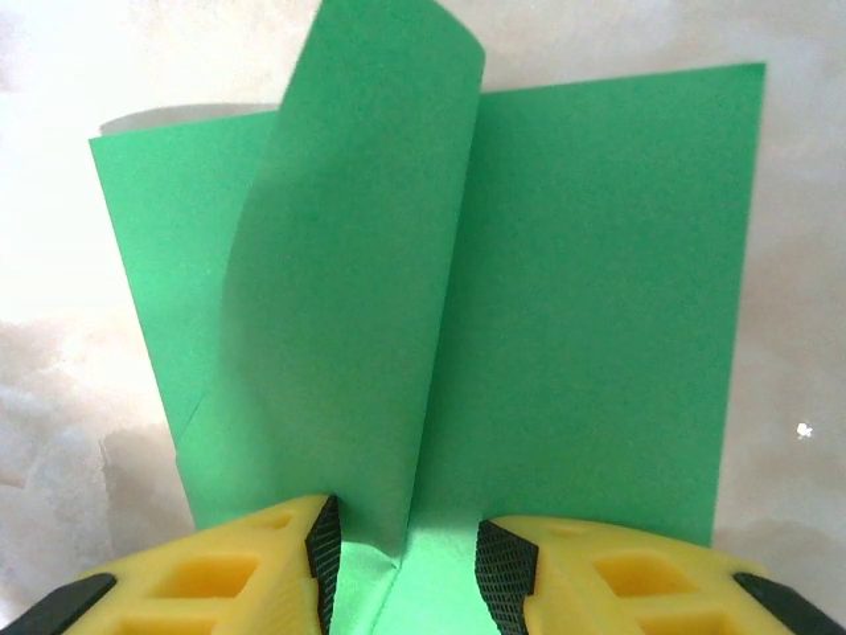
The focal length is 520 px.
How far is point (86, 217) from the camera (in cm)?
8.8
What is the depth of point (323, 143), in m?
0.069
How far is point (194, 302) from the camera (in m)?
0.087
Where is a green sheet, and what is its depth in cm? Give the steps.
Location: (292, 250)
Opposite edges: (130, 288), (729, 356)
Apparent size = sqrt((729 - 130)^2 + (356 - 288)^2) = 603 px
True size ≈ 9.3 cm
Distance from the camera = focal length * true size / apparent size = 520 * 9.3 / 603 = 8.0 cm
